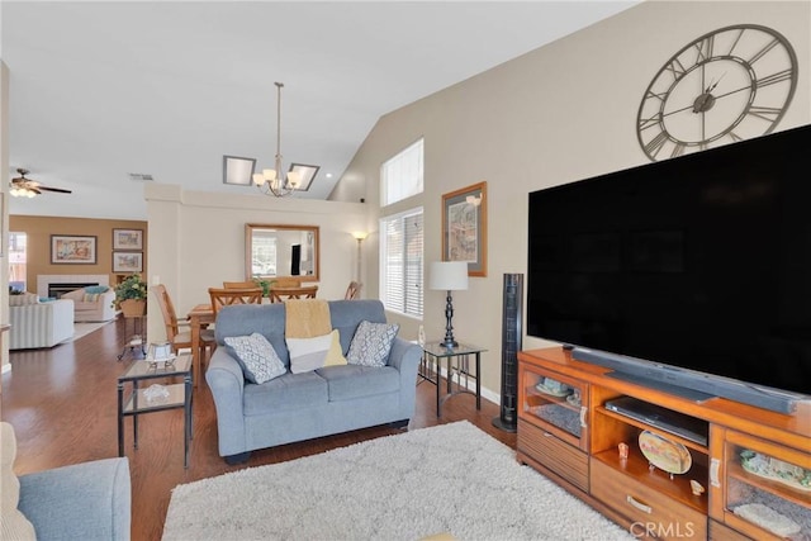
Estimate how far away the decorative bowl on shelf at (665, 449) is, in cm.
169.3
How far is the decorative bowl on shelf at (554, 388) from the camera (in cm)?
222.9
